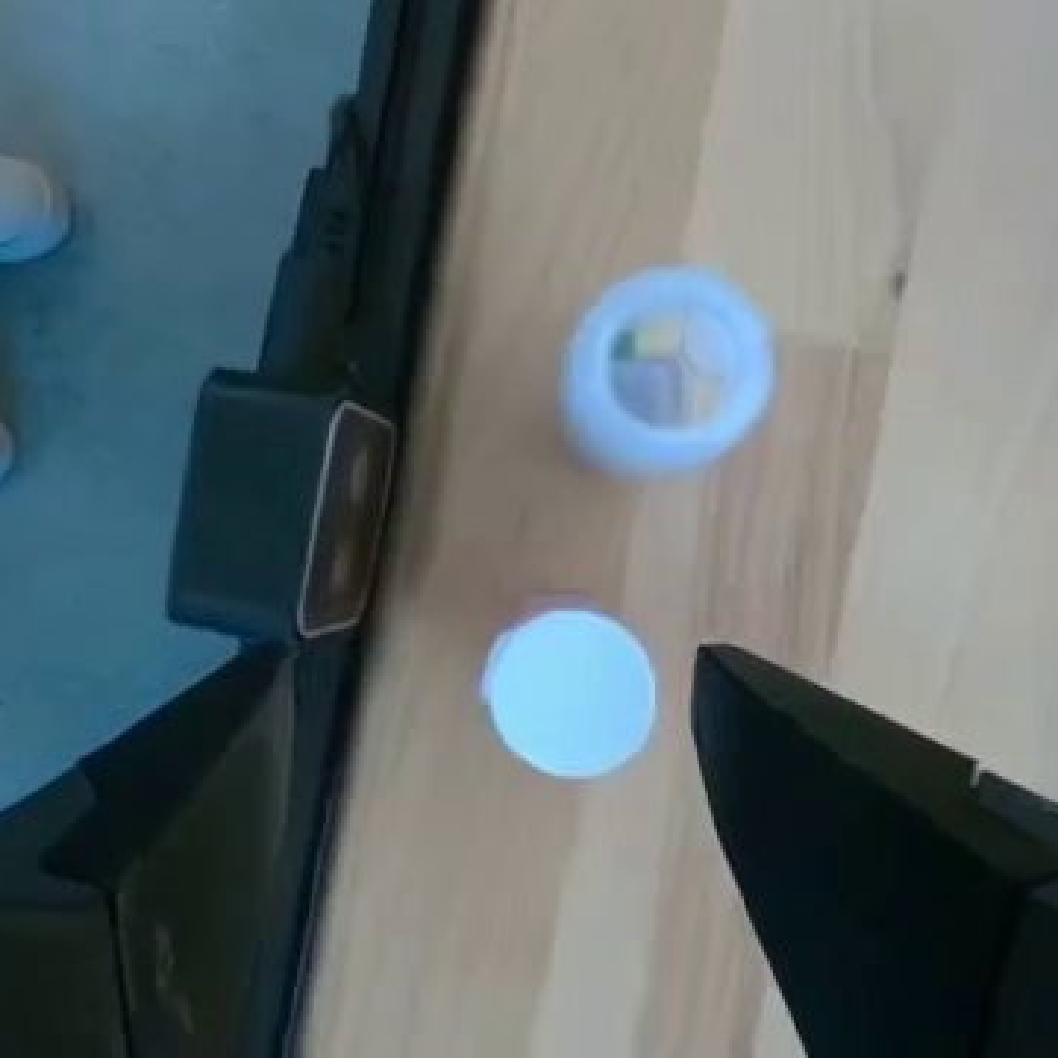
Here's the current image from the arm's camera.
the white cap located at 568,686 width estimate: 2.6 cm.
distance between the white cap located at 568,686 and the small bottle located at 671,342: 5.5 cm.
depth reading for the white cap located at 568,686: 14.6 cm.
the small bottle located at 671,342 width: 3.1 cm.
